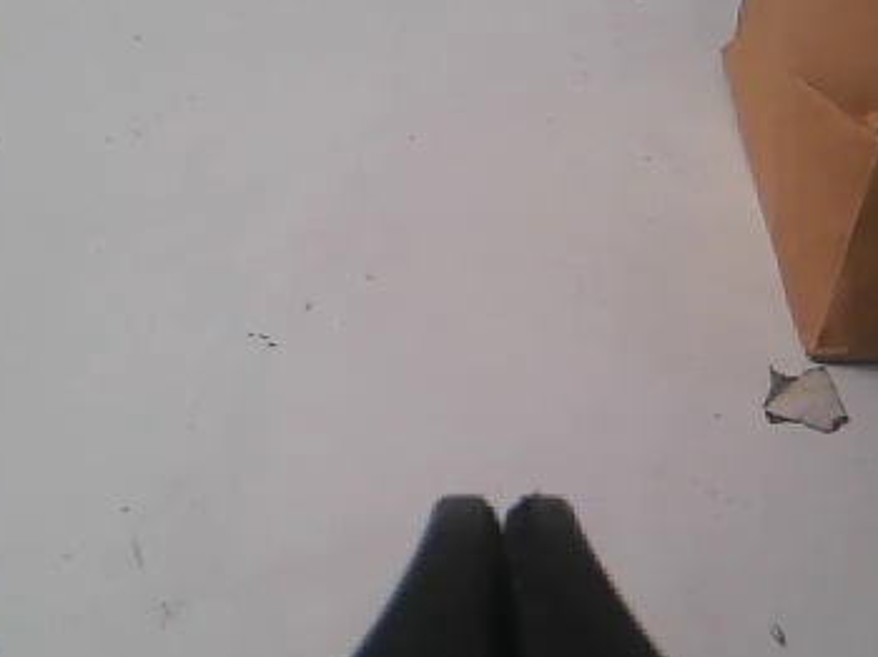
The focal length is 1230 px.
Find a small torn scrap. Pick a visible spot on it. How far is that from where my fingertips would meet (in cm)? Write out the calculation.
Where the fingertips would meet: at (500, 586), depth ≈ 12.0 cm
Small torn scrap: at (801, 399), depth ≈ 31.3 cm
Forward = object depth − fingertip depth = 31.3 − 12.0 = 19.3 cm
Right of the fingertips ≈ 7.9 cm
Down from the fingertips ≈ 0.4 cm
Distance = √(forward² + right² + down²) = √(19.3² + 7.9² + 0.4²) = 20.9 cm
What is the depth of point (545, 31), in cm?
44.2
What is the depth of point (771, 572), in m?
0.274
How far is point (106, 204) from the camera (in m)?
0.365
